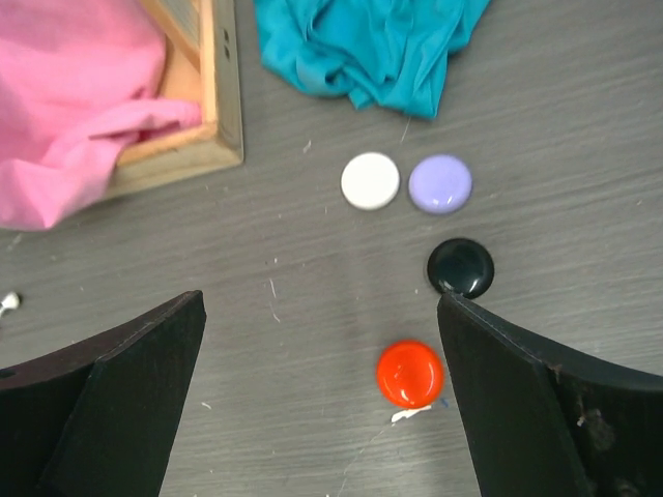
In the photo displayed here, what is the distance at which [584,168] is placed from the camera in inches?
12.46

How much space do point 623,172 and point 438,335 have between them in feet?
0.621

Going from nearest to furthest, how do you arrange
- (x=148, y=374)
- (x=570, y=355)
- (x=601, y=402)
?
(x=601, y=402)
(x=570, y=355)
(x=148, y=374)

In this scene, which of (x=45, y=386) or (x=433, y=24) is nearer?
(x=45, y=386)

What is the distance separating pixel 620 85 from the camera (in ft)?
1.068

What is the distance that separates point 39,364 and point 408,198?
0.301 meters

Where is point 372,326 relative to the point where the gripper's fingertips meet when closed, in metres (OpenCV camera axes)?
(0.039, 0.041, 0.177)

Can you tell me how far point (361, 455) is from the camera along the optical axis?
12.02 inches

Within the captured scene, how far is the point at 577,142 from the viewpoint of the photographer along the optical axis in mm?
323

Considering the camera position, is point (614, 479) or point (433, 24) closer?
point (614, 479)

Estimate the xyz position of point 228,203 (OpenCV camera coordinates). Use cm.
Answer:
(-9.3, -4.7, 38.7)

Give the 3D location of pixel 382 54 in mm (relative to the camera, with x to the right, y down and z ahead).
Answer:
(48, -170, 345)

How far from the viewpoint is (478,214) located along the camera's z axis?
32.8 cm

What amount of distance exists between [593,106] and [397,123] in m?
0.157

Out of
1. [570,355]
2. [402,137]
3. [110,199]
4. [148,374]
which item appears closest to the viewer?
[570,355]

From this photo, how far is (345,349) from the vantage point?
32.7cm

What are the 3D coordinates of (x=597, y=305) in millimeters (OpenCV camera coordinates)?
(196, 38, 292)

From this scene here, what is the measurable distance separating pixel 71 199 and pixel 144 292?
10.4 cm

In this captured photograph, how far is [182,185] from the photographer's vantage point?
0.404 metres

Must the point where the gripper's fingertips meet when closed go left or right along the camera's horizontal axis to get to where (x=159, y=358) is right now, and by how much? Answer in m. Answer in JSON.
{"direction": "left", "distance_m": 0.044}

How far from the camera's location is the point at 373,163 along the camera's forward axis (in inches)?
13.42

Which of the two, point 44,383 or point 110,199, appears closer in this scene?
point 44,383

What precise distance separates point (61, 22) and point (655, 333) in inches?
21.28

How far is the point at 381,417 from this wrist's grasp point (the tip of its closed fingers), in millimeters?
197

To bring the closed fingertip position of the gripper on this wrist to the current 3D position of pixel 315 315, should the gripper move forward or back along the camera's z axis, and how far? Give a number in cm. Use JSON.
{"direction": "forward", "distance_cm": 19.1}

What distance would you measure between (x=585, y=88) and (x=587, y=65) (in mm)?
22

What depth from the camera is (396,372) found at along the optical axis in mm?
294
